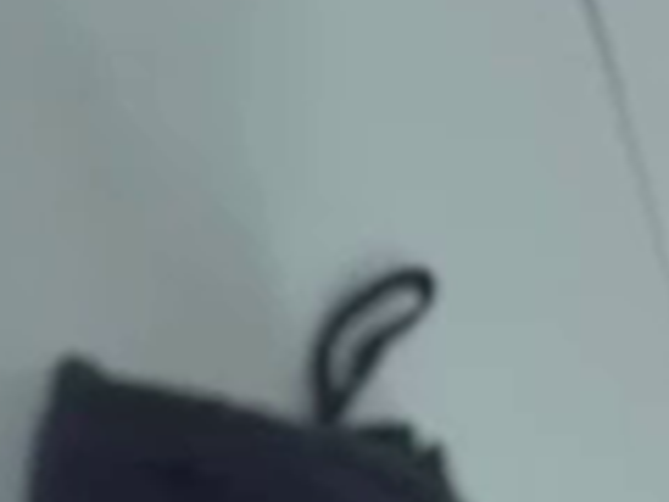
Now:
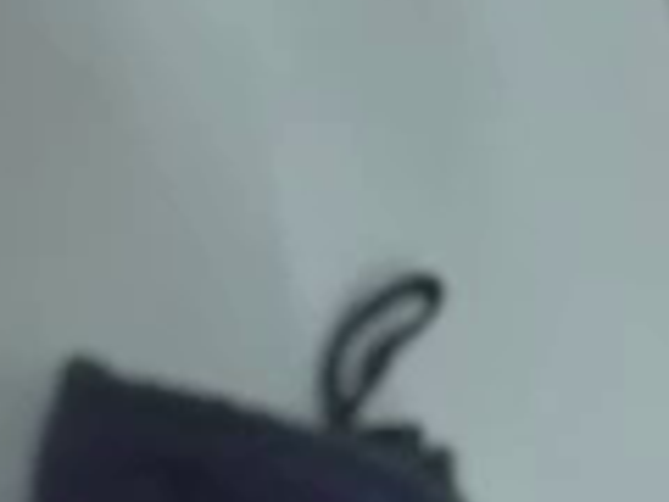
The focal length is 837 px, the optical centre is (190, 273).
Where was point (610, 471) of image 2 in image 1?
[457, 348]
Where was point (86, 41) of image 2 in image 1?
out of view
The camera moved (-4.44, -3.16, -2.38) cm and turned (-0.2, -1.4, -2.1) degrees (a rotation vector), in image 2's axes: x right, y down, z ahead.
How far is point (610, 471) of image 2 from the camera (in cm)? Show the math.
In image 1: (457, 348)
Lens distortion: too large to triangulate
Estimated depth ~ 19.1 cm
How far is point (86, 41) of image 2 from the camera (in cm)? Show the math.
In image 1: out of view, so can't triangulate
Estimated depth ~ 13.1 cm
